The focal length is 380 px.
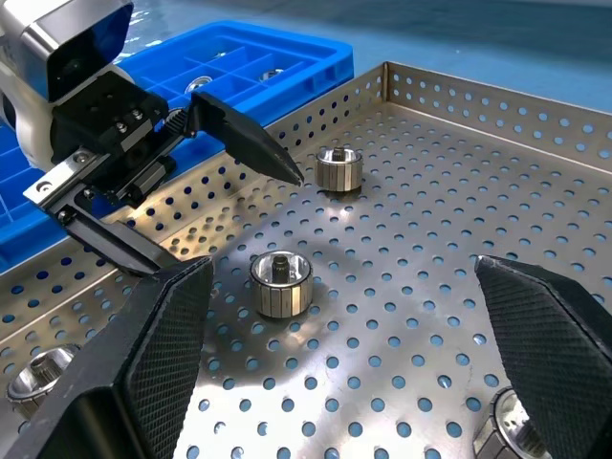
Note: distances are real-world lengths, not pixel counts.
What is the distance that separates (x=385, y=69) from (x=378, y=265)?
0.22 metres

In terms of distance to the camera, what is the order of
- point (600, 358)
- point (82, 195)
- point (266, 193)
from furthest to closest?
point (266, 193), point (82, 195), point (600, 358)

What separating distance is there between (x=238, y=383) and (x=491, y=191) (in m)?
0.23

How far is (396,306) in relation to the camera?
23.0 cm

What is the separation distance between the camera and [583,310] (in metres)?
0.07

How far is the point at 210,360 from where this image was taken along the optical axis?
0.22m

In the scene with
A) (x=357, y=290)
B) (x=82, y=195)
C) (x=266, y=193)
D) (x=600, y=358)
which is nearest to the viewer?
(x=600, y=358)

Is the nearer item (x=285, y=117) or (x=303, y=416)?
(x=303, y=416)

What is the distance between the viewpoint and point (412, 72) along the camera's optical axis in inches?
13.70

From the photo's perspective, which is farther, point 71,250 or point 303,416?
point 71,250

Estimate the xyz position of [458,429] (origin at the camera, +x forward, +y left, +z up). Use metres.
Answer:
(0.179, -0.076, -0.096)

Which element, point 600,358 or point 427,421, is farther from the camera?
point 427,421

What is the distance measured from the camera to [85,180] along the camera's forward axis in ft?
0.59

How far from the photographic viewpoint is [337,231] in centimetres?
27.6

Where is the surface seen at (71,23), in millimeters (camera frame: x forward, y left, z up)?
(134, 82, 73)

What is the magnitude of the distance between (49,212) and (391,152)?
0.26 meters

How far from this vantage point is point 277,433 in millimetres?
188

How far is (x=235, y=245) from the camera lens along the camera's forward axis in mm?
280

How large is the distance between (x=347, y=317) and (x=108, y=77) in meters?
0.18

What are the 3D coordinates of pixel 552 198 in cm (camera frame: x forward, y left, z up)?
(27.3, -18.5, 2.2)

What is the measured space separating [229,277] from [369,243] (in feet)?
0.33

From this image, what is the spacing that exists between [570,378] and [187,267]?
0.264 ft

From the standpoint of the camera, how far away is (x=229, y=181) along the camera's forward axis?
12.18 inches
